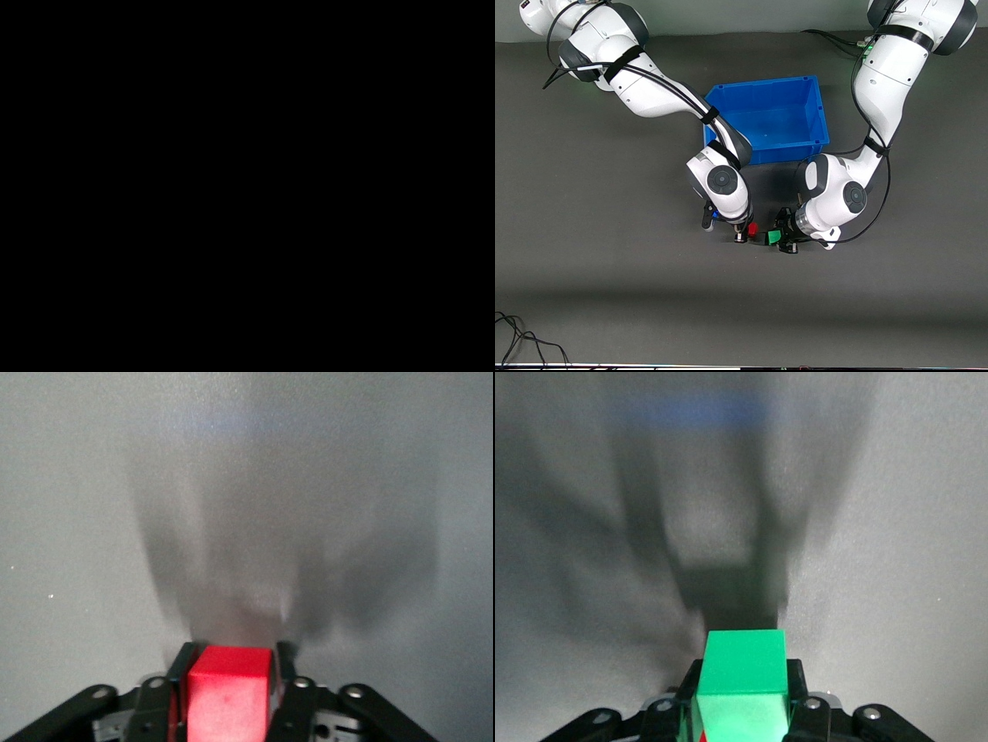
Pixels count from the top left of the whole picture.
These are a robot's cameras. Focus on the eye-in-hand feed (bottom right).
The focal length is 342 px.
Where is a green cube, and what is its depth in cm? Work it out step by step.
Location: (745, 690)
Endpoints: (697, 688), (788, 688)
Apparent span = 788 − 697 = 91 px
True span ≈ 3.4 cm
Distance = focal length × true span / apparent span = 342 × 3.4 / 91 = 12.8 cm
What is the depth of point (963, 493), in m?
0.137
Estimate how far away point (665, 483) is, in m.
0.129
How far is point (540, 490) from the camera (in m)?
0.129
